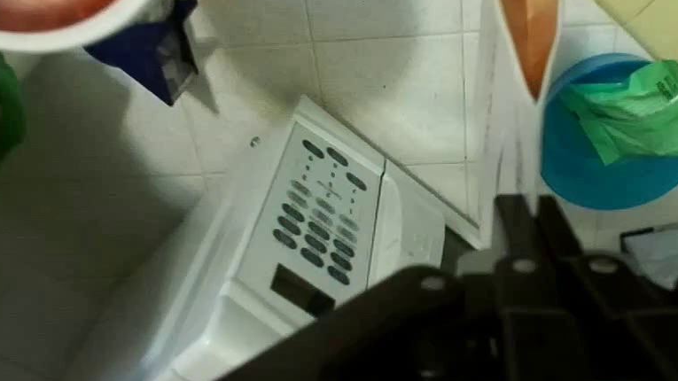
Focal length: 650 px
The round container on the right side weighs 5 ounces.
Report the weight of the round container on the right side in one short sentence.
The round container weighs 5 ounces.

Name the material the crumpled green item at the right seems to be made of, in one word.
Plastic

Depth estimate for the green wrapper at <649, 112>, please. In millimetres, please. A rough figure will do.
417 mm

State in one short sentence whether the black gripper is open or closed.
The gripper looks closed or nearly closed.

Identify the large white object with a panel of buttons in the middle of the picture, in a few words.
A white microwave oven

